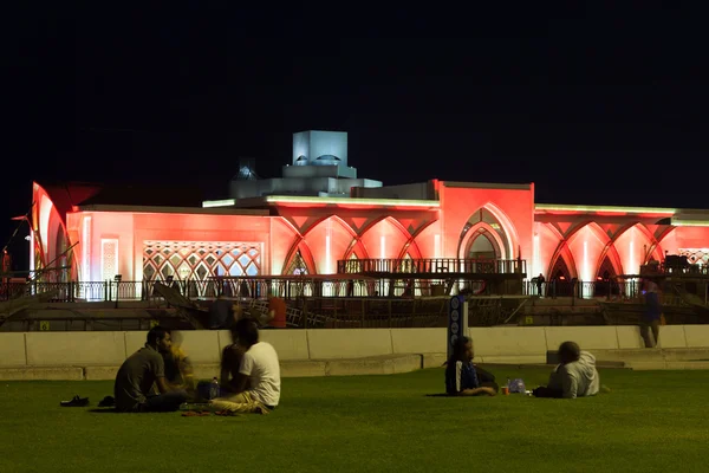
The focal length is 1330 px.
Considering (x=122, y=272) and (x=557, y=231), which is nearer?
(x=122, y=272)

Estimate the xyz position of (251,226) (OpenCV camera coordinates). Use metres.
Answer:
(-4.32, -0.42, 55.50)

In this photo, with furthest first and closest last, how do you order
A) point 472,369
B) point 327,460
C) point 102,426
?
point 472,369
point 102,426
point 327,460

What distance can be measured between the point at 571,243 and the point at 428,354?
40.3 meters

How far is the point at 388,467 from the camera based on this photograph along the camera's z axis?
10625 millimetres

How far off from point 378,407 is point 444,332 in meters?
10.5

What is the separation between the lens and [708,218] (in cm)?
6869

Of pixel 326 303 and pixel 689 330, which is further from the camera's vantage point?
pixel 326 303

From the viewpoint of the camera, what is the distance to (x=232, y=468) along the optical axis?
10539mm

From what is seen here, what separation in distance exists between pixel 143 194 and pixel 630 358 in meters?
39.7

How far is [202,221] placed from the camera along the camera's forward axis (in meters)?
54.6

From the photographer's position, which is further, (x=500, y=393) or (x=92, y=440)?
(x=500, y=393)

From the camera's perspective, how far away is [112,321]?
43.4 metres

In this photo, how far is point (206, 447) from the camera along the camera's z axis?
463 inches

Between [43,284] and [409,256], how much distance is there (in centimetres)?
1743

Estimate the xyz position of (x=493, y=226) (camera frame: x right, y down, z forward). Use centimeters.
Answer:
(654, -47, 6256)

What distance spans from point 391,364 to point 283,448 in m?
11.2

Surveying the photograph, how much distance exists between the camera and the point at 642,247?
65375 millimetres

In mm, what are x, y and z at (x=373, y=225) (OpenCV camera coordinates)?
(864, -498, 58844)

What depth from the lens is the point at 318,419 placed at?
14445mm

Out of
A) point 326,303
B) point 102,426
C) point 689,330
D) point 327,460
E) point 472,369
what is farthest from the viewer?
point 326,303

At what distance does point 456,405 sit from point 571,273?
49.4 metres

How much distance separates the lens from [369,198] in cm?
6341
